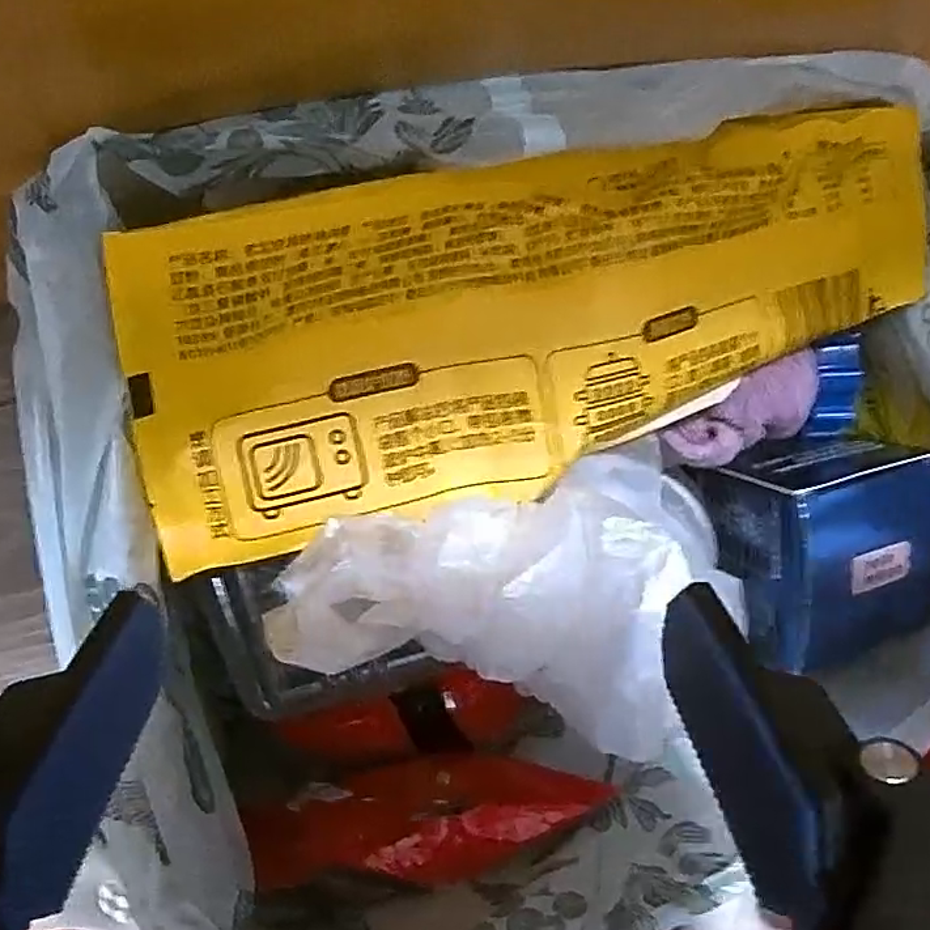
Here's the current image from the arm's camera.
Query: Sorting the image centre and the bin located at [55, 351] by x ascending, which comes first, the object or the centre?
Result: The object
Query: Suppose the picture is rotated 270 degrees clockwise. Is the bin located at [55, 351] then in the top or bottom half?
Result: Bottom
